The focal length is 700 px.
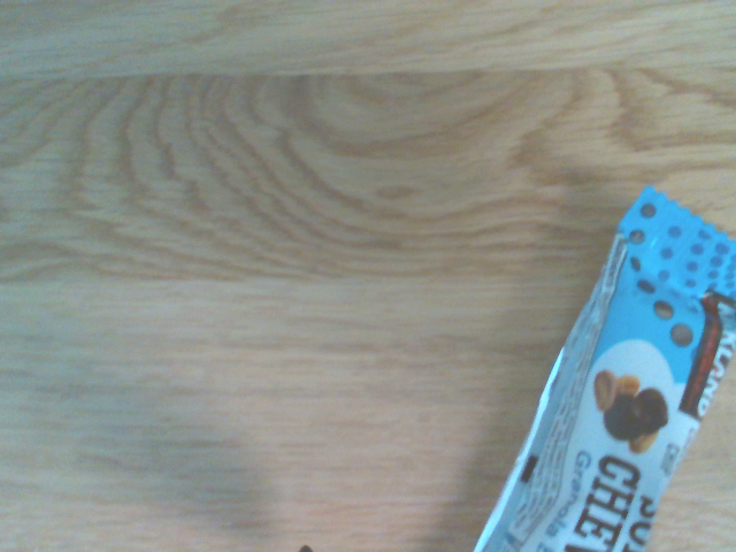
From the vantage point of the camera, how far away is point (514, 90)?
0.173 meters

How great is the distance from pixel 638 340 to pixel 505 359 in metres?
0.031

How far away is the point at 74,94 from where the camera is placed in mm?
175

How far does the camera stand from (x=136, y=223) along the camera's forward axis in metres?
0.171

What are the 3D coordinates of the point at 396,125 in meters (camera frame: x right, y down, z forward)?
(0.007, -0.036, 0.173)

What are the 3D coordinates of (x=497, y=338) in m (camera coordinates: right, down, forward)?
(0.031, 0.017, 0.167)

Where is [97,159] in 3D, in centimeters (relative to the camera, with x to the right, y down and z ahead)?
(-6.7, -2.7, 17.3)

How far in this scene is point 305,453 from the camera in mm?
165

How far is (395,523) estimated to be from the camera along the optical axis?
164 mm

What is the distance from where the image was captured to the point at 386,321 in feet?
0.550

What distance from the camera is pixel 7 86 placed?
175 millimetres

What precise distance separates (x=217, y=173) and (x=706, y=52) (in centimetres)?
12.4

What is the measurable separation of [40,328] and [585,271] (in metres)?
0.132

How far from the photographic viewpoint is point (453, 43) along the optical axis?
0.174m

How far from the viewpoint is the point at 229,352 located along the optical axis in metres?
0.168

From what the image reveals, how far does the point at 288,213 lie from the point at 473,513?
84 millimetres

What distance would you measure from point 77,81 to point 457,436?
128 mm

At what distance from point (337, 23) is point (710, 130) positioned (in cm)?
9.5
